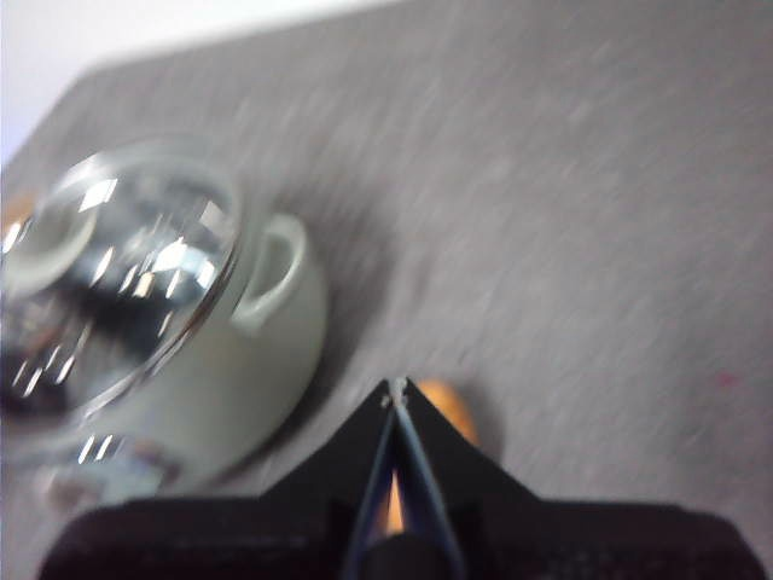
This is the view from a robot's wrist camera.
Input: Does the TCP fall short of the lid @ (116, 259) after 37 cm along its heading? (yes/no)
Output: no
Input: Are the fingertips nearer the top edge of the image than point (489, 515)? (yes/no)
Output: yes
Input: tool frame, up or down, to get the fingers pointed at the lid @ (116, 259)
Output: down
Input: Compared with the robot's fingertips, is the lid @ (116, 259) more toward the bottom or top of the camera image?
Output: top
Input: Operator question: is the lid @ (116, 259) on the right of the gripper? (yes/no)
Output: no
